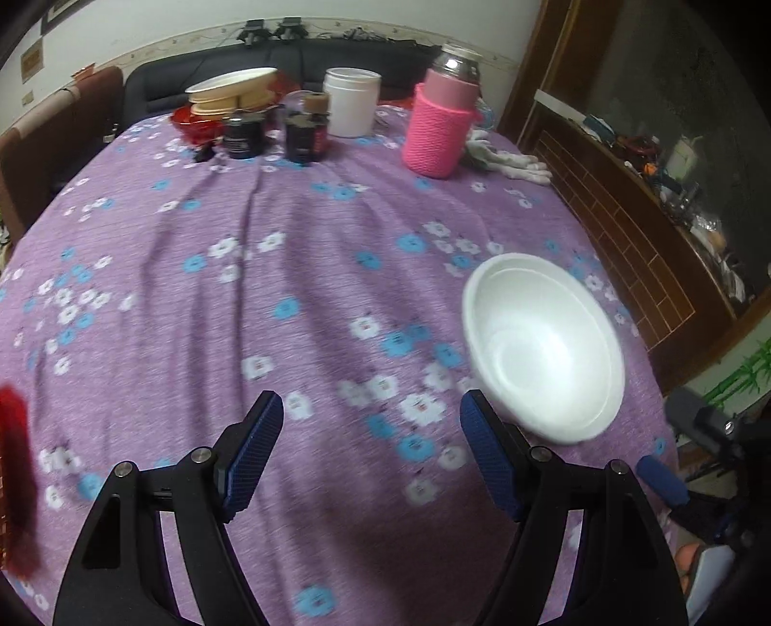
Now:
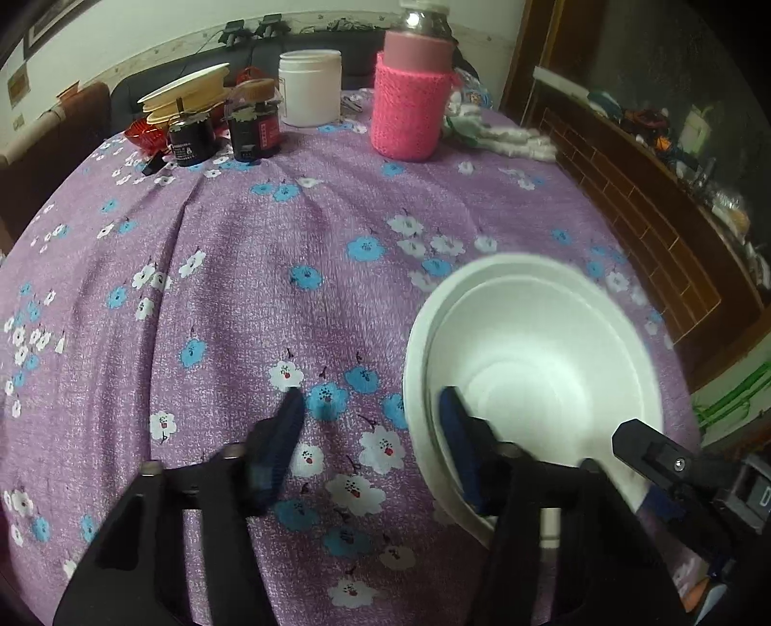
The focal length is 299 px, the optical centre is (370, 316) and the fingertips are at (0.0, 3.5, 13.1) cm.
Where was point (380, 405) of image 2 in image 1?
[433, 349]
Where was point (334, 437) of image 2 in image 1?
[406, 368]
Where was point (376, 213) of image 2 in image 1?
[414, 218]
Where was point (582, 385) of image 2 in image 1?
[567, 352]
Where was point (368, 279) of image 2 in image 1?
[416, 265]
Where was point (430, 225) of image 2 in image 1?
[454, 230]
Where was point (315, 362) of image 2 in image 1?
[388, 317]
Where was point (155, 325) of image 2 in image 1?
[241, 288]
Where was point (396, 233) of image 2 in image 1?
[431, 234]
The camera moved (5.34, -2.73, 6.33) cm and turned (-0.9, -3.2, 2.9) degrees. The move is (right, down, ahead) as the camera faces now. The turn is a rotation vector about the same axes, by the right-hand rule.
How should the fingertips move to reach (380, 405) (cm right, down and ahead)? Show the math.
Match in image 1: (433, 349)
Lens distortion: small
Without the rotation = (433, 349) rotated by (0.9, 3.2, -2.9) degrees = (452, 341)
Parallax in x = 452 - 380 = 72 px
Pixels from centre = 452 - 370 = 82 px
Depth = (focal length * move right - pixels from centre * move ahead) / parallax = (299 * 5.34 - 82 * 6.33) / 72 = (1596.66 - 519.06) / 72 = 1077.6 / 72 = 15.0 cm
Right of the camera = (x - centre x) * depth / focal length = (380 - 370) * 15.0 / 299 = 0.5 cm
Down from the camera = (y - centre y) * depth / focal length = (405 - 316) * 15.0 / 299 = 4.5 cm
Offset = (right, down, depth) - fingertips = (0.5, 4.5, 15.0) - (0.0, 3.5, 13.1) = (0.5, 1.0, 1.9) cm
Between the fingers? no
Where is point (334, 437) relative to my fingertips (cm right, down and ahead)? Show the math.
Match in image 1: (406, 368)
Lens distortion: small
Without the rotation = (406, 368) rotated by (0.9, 3.2, -2.9) degrees = (425, 361)
Parallax in x = 425 - 334 = 91 px
Pixels from centre = 425 - 370 = 55 px
Depth = (focal length * move right - pixels from centre * move ahead) / parallax = (299 * 5.34 - 55 * 6.33) / 91 = (1596.66 - 348.15) / 91 = 1248.51 / 91 = 13.7 cm
Right of the camera: about -1.8 cm
Down from the camera: about 5.9 cm
Offset = (right, down, depth) - fingertips = (-1.8, 5.9, 13.7) - (0.0, 3.5, 13.1) = (-1.8, 2.4, 0.6) cm
Between the fingers? no
